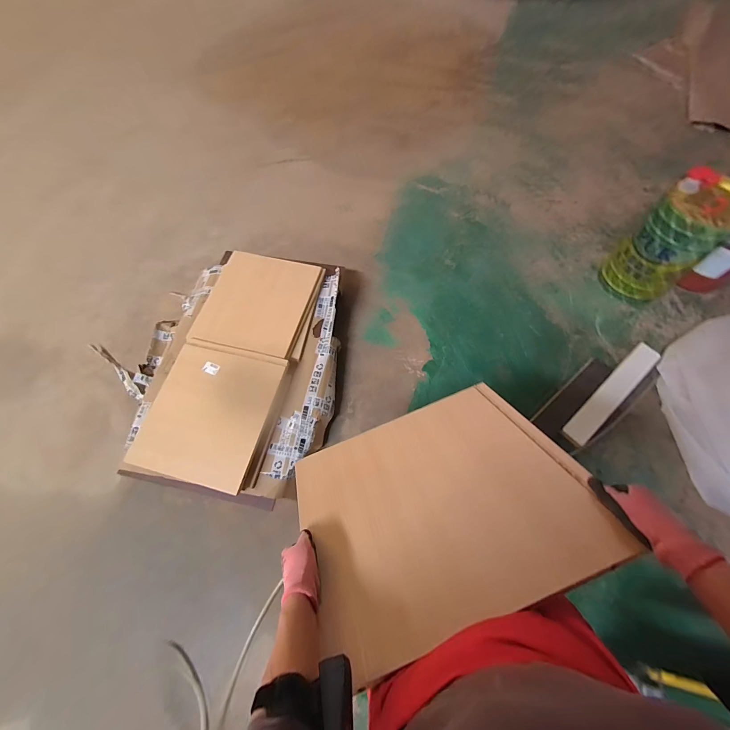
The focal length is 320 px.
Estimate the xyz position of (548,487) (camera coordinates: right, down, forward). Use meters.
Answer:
(0.309, 0.207, 0.545)

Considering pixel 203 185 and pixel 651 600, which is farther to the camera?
pixel 203 185

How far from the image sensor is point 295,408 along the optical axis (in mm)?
1246

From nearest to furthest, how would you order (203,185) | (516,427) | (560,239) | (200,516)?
(516,427) → (200,516) → (560,239) → (203,185)

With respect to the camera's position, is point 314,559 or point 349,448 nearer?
point 314,559

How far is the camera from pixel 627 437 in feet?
4.238

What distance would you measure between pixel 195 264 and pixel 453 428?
1749mm

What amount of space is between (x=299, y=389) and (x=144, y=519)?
72.3 centimetres

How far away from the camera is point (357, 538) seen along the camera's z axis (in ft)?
1.844

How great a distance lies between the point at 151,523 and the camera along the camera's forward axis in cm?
116.8

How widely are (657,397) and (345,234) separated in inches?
65.75

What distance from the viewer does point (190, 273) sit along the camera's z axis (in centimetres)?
181.1

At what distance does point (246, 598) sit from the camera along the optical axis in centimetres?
122.0

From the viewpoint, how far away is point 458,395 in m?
0.803

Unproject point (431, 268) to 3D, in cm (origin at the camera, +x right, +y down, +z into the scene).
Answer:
(34.2, -49.6, 166.3)

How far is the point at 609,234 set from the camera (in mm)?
1752

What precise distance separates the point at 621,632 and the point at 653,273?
1.345m

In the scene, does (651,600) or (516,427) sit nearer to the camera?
(516,427)

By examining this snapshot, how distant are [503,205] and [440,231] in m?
0.412

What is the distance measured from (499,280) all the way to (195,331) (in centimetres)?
143.4

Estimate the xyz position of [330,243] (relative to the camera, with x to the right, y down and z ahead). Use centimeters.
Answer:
(-19.2, -68.6, 182.8)

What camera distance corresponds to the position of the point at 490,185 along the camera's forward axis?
1964 millimetres

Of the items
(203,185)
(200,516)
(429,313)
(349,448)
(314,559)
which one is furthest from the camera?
(203,185)
